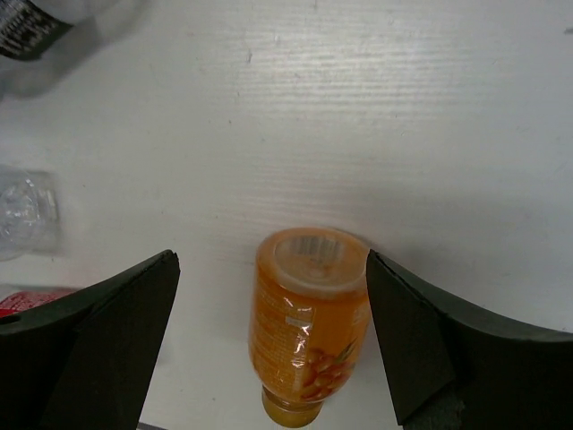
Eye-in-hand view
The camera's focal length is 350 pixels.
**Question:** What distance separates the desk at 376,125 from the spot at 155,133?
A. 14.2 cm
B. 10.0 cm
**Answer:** A. 14.2 cm

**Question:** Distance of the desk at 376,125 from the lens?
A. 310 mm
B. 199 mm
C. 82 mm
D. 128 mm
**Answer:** B. 199 mm

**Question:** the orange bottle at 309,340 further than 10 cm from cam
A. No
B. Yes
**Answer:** B. Yes

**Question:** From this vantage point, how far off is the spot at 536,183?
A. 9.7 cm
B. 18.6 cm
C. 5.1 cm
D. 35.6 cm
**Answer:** B. 18.6 cm

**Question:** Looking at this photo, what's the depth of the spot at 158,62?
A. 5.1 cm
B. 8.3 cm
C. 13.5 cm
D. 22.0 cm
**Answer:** D. 22.0 cm

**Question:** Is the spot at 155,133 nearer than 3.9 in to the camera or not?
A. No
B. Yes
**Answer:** A. No

